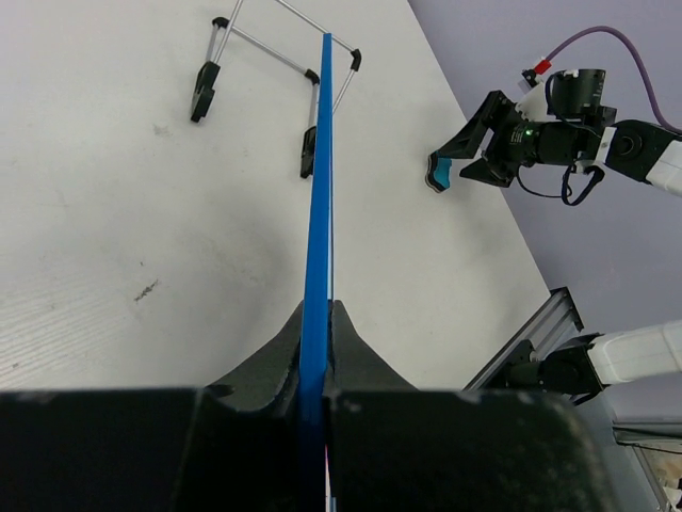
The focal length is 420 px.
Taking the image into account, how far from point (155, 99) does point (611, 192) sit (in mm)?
764

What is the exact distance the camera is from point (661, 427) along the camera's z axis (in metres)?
0.785

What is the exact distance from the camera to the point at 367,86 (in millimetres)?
676

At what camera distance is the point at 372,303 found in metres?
0.544

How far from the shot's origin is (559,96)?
52.0 cm

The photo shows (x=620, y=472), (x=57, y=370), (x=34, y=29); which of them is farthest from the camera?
(x=620, y=472)

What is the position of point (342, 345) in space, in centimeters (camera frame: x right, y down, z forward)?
(0.1, 2.0, 10.1)

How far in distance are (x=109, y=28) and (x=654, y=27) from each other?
77.7 centimetres

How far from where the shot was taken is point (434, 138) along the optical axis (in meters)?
0.752

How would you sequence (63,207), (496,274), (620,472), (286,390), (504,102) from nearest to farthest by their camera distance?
(286,390) → (63,207) → (504,102) → (496,274) → (620,472)

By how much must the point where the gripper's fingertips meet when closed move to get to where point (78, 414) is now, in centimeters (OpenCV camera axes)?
(-1.6, -0.5, -11.6)

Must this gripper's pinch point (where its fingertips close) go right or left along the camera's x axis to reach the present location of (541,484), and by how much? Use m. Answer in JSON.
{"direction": "right", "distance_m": 0.019}

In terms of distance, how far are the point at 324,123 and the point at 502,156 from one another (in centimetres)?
49.3

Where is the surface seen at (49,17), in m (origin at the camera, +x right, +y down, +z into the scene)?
(-0.281, -0.236, 0.402)

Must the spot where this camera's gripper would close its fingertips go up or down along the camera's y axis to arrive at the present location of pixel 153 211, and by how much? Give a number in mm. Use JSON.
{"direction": "up", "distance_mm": 65}

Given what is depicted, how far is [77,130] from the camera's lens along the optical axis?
0.386 m

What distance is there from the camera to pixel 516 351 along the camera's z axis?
687 mm

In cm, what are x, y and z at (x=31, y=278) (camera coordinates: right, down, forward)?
(-24.6, 1.5, 33.1)

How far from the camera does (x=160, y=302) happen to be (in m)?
0.386

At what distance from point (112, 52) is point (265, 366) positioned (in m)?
0.471

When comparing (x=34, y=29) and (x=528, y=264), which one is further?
(x=528, y=264)

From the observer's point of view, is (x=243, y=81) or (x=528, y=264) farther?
(x=528, y=264)

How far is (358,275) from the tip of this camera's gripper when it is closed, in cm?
39.4

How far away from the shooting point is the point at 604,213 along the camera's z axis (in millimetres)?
778

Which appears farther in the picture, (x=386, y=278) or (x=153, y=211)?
(x=386, y=278)

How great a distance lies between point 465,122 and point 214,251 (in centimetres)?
61.9

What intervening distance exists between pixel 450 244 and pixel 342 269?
0.236 metres
